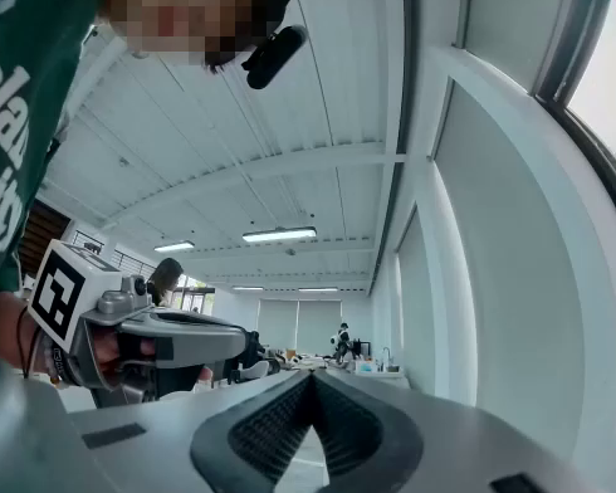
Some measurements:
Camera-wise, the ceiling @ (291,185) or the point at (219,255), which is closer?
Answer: The ceiling @ (291,185) sits closer.
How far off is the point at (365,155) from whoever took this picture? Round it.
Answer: 1.7 metres or so.
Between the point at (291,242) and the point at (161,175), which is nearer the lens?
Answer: The point at (161,175) is the nearer one.
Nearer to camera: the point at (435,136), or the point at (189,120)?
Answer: I'd say the point at (435,136).
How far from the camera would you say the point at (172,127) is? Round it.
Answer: Its depth is about 1.6 metres.
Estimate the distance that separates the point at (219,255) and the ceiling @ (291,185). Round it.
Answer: That's roughly 2.5 metres.
